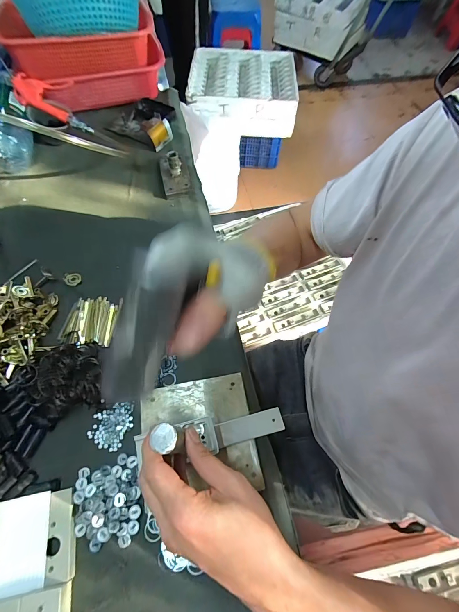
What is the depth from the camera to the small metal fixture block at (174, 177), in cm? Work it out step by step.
Edges: (170, 150), (180, 195)
Physical span across the line of sight: about 10.1 cm
Span in the image = sqrt((180 - 170)^2 + (195 - 150)^2) = 46 px
Focal length: about 290 px
Distance = focal length * physical span / span in the image = 290 * 10.1 / 46 = 63.7 cm
